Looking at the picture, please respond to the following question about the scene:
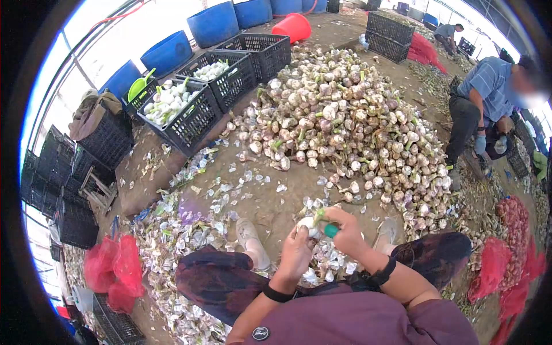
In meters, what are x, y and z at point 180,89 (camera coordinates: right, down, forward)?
(-0.594, -0.461, 0.721)

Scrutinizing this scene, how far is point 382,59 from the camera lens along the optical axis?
1322 millimetres

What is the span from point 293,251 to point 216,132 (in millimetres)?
858

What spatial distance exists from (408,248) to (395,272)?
0.271 meters

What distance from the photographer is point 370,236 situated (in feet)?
2.342

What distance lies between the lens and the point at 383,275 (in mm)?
278

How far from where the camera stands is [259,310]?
27.9 cm

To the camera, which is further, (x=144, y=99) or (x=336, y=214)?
(x=144, y=99)

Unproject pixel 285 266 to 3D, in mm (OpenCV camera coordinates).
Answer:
(-14, 184, 329)

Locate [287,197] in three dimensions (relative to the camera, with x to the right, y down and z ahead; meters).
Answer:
(-0.020, 0.095, 0.797)

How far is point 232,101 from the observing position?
0.871 metres

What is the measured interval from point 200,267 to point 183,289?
0.065 meters

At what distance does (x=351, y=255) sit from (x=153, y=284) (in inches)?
35.35

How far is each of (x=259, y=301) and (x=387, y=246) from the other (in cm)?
55.4

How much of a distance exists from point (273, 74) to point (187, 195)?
87.1 centimetres

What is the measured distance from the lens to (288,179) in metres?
0.827

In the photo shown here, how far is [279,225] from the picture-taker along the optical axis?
74.3cm

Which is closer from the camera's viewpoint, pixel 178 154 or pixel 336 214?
pixel 336 214

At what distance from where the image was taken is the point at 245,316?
0.274 metres

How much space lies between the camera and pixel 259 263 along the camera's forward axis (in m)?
0.606
